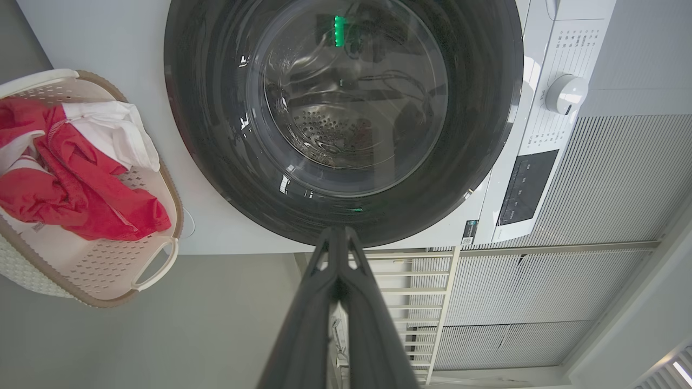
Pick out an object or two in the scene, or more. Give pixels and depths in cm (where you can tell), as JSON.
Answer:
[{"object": "clothes", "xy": [71, 173], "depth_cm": 33.5}, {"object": "door", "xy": [346, 119]}, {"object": "knob", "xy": [565, 93], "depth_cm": 36.6}]

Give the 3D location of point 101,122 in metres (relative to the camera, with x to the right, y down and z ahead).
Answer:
(-0.348, -0.119, 0.351)

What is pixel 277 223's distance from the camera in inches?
18.60

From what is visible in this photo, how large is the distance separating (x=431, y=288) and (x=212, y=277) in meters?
1.671

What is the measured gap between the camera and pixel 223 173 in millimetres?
423

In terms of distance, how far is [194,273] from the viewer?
2.453ft

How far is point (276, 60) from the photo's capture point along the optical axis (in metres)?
0.385

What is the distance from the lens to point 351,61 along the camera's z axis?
14.95 inches

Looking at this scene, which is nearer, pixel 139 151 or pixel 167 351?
pixel 139 151

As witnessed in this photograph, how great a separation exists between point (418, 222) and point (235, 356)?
977 millimetres

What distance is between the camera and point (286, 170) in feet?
1.587

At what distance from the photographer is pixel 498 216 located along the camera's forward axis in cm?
51.1

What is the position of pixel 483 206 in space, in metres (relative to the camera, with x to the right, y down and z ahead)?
(0.259, -0.002, 0.498)

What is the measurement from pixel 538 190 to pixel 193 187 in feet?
2.104

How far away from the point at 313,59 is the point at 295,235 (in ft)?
0.982

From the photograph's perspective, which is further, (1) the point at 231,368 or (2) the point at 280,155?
(1) the point at 231,368

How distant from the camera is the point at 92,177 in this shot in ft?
1.144
